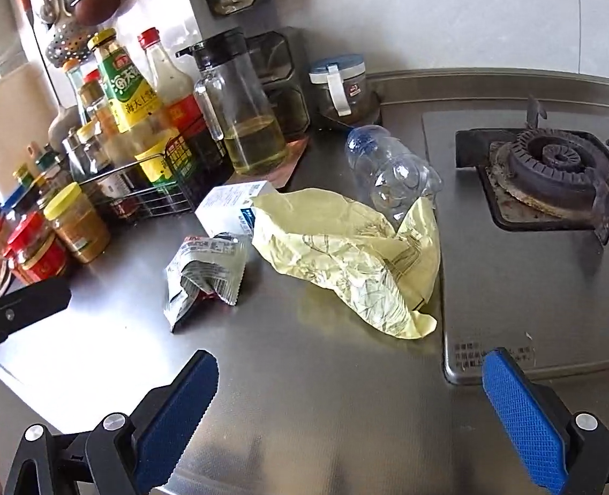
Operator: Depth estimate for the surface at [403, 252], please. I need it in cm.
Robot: 19.4cm or so.
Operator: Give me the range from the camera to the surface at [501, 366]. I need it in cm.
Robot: 8.8cm from the camera.
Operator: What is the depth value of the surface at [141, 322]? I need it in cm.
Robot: Its depth is about 30.0cm.
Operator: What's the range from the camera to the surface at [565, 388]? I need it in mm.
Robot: About 140mm.
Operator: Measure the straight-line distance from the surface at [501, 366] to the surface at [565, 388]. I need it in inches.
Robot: Somewhere around 4.6in.
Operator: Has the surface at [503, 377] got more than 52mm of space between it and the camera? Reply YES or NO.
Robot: YES.
